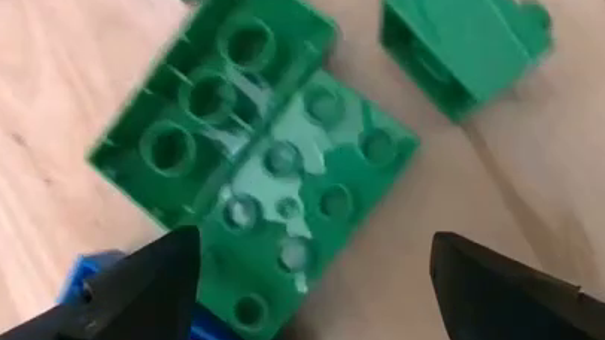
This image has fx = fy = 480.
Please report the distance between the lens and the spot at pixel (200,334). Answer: roughly 4.5in
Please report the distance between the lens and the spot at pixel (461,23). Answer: roughly 4.0in
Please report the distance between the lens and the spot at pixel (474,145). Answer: roughly 5.1in
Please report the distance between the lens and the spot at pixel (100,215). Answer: roughly 5.6in
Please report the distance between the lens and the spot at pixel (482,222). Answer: roughly 5.1in
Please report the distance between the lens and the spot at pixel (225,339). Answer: roughly 4.5in
